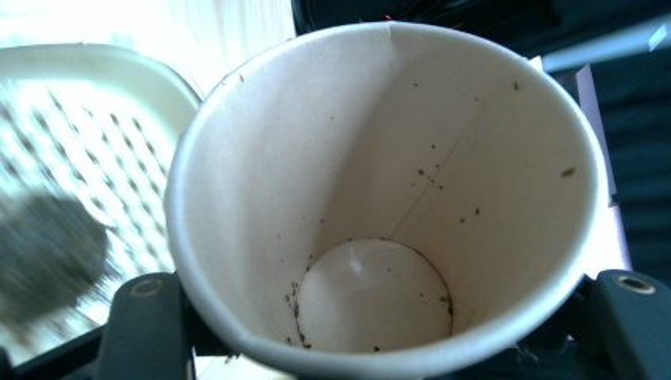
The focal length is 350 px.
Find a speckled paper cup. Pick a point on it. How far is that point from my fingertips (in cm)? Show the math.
Where the fingertips would meet: pixel (362, 209), depth ≈ 11.2 cm
Speckled paper cup: pixel (386, 197), depth ≈ 15.5 cm
Ahead = object depth - fingertip depth = 15.5 - 11.2 = 4.3 cm
Right of the fingertips ≈ 1.4 cm
Down from the fingertips ≈ -0.3 cm
Straight-line distance = sqrt(ahead^2 + right^2 + down^2) = sqrt(4.3^2 + 1.4^2 + (-0.3)^2) = 4.5 cm
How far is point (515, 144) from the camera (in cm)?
8.9
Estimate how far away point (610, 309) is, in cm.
6.0
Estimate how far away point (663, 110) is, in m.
1.270
